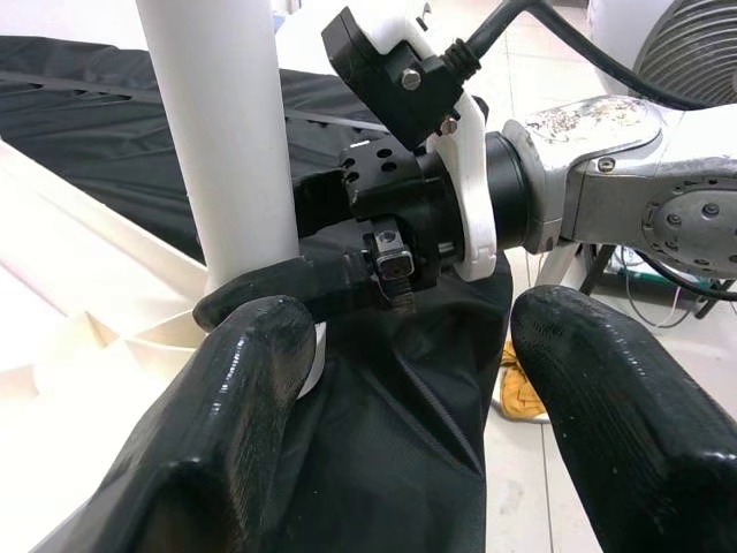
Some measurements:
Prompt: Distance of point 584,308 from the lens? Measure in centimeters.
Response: 8 cm

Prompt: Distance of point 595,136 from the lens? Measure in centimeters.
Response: 18 cm

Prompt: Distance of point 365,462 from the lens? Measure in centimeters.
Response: 20 cm

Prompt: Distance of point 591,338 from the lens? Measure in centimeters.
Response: 7 cm

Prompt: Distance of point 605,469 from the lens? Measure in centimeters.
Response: 7 cm

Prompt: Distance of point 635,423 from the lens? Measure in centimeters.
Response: 6 cm

